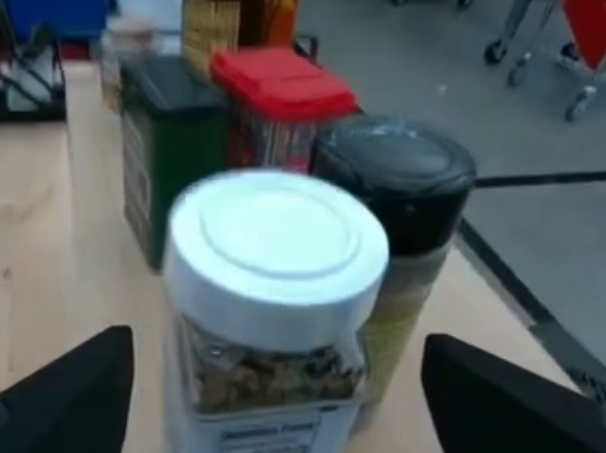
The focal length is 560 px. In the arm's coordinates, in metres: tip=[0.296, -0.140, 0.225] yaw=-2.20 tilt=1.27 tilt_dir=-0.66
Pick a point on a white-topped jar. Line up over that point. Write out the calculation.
White-topped jar: pixel (278, 249)
Spot straight below the gripper: (282, 354)
Gap right in the picture ≈ -0.002 m
Gap up in the picture ≈ 0.012 m
Picture right, in the arm's axes = (cos(yaw), sin(yaw)) = (cos(-2.20), sin(-2.20)) = (-0.589, -0.808)
Picture up, in the arm's axes = (-sin(yaw), cos(yaw)) = (0.808, -0.589)
Move = gap right × picture right + gap up × picture up = -0.002 × (-0.589, -0.808) + 0.012 × (0.808, -0.589) = (0.011, -0.005) m
New position = tip + move = (0.296, -0.140) + (0.011, -0.005) = (0.307, -0.145) m
Length of the move = √(0.011² + (-0.005)²) = 0.012 m
Lined up already (within 0.02 m)? 0.012 < 0.02, so yes
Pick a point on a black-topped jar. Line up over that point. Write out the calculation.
Black-topped jar: pixel (385, 158)
Spot straight below the gripper: (282, 354)
Gap right in the picture ≈ 0.030 m
Gap up in the picture ≈ 0.056 m
Picture right, in the arm's axes = (cos(yaw), sin(yaw)) = (cos(-2.20), sin(-2.20)) = (-0.589, -0.808)
Picture up, in the arm's axes = (-sin(yaw), cos(yaw)) = (0.808, -0.589)
Move = gap right × picture right + gap up × picture up = 0.030 × (-0.589, -0.808) + 0.056 × (0.808, -0.589) = (0.028, -0.057) m
New position = tip + move = (0.296, -0.140) + (0.028, -0.057) = (0.324, -0.197) m
Length of the move = √(0.028² + (-0.057)²) = 0.064 m
Lined up already (within 0.02 m)? 0.064 ≥ 0.02, so no
